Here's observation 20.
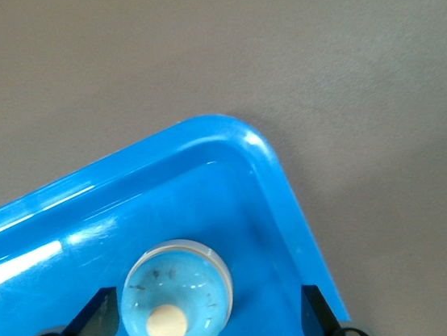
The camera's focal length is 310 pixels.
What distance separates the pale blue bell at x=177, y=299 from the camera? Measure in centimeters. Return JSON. {"result_cm": 15.4}
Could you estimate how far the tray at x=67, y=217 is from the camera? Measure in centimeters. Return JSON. {"result_cm": 17.9}
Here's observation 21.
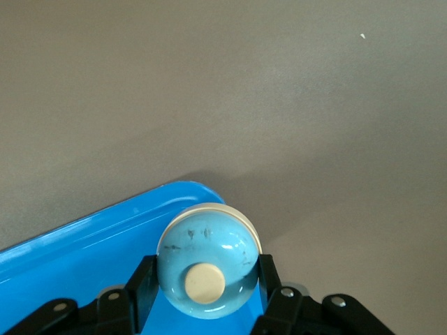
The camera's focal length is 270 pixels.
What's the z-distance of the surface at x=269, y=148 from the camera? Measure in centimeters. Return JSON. {"result_cm": 23.5}
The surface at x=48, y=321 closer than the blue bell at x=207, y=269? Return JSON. {"result": true}
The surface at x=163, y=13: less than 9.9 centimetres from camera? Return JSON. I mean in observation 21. {"result": false}
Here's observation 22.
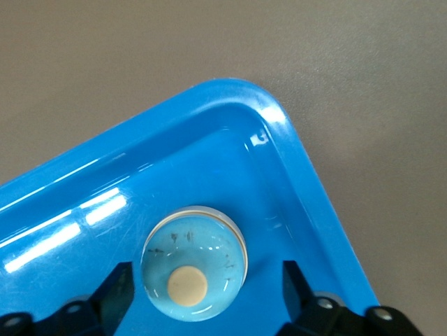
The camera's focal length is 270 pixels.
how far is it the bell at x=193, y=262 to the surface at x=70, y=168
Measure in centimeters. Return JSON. {"result_cm": 8.1}
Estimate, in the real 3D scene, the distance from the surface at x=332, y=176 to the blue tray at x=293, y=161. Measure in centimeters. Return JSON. {"result_cm": 4.6}
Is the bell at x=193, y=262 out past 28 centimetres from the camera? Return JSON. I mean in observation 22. {"result": false}
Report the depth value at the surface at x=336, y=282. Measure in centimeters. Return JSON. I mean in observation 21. {"result_cm": 24.8}
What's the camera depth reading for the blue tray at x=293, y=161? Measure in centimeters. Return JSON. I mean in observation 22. {"result_cm": 14.2}
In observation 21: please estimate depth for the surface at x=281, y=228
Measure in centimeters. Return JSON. {"result_cm": 24.0}
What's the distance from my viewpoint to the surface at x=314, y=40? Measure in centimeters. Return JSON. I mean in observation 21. {"result_cm": 23.6}
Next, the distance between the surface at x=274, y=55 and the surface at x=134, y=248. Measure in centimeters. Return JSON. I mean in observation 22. {"result_cm": 15.2}
